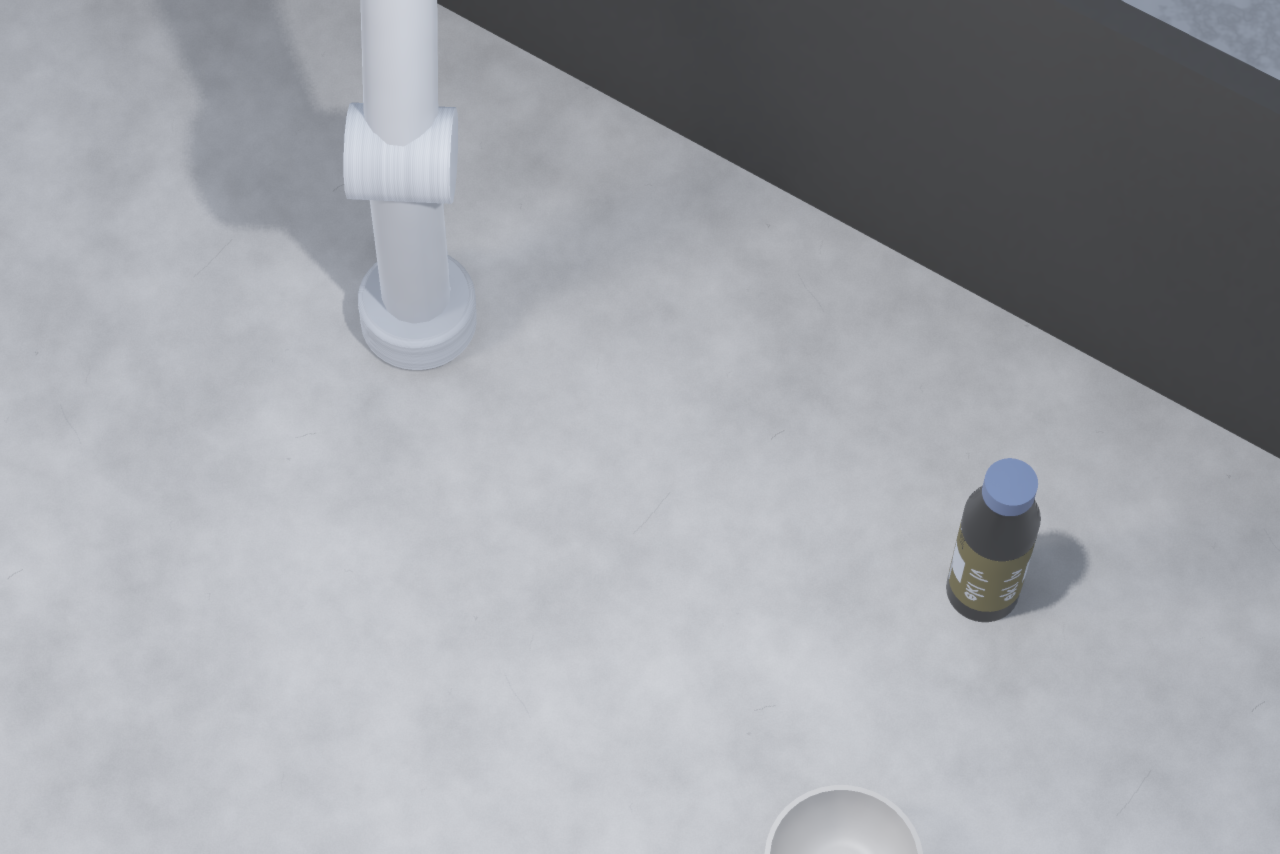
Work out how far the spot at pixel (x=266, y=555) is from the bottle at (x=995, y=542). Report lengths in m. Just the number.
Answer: 0.44
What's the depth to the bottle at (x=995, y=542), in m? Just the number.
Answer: 1.66
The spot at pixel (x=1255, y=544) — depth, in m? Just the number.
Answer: 1.77
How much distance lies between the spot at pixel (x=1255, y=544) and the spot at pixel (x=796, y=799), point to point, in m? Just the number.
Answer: 0.34
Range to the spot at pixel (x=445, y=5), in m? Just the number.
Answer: 1.95
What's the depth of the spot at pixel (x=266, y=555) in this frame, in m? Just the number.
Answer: 1.76
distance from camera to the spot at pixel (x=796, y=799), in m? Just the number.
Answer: 1.66
